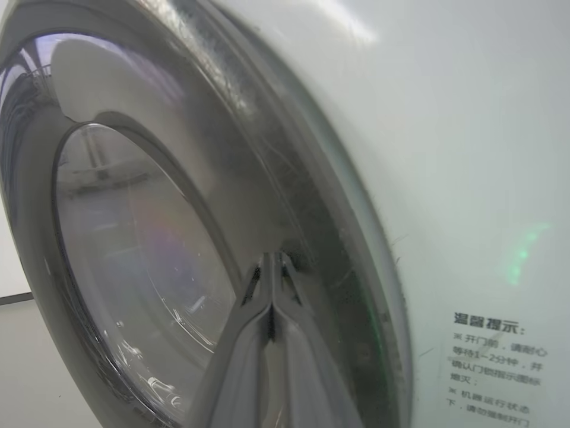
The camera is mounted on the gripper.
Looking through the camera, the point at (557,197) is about 0.12 m away.
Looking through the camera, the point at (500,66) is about 0.12 m away.
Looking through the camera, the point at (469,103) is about 0.12 m away.
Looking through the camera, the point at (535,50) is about 0.11 m away.
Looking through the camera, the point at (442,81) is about 0.13 m away.
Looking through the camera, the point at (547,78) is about 0.11 m away.
